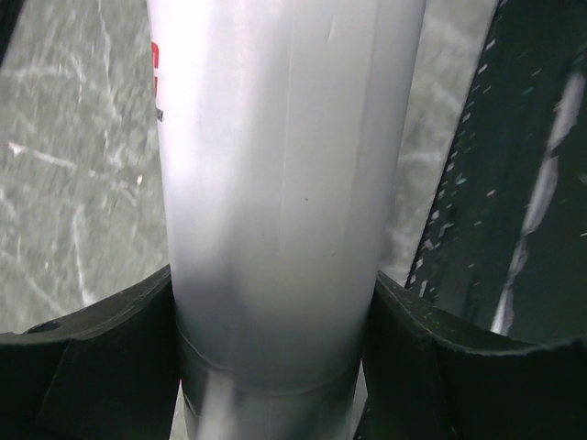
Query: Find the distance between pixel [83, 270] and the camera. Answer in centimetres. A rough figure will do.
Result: 34 centimetres
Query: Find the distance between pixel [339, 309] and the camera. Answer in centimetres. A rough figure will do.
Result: 9 centimetres
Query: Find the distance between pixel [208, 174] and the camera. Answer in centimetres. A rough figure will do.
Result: 8 centimetres
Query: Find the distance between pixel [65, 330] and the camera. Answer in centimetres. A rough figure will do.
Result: 7 centimetres
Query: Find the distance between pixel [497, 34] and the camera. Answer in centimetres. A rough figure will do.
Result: 28 centimetres
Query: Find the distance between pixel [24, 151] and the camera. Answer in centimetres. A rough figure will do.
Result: 38 centimetres
